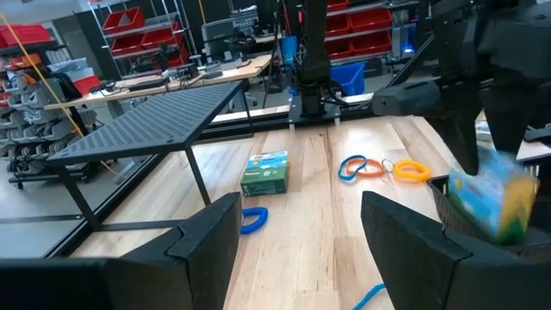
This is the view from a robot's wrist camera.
From the end effector fingertips to the box @ (264, 175) it is 0.345 meters.
Measured along the approach axis, the fingertips are short of the black tray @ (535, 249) by 0.102 meters.
Before approaching the black tray, the arm must first move 0.212 meters to the right and 0.101 meters down.
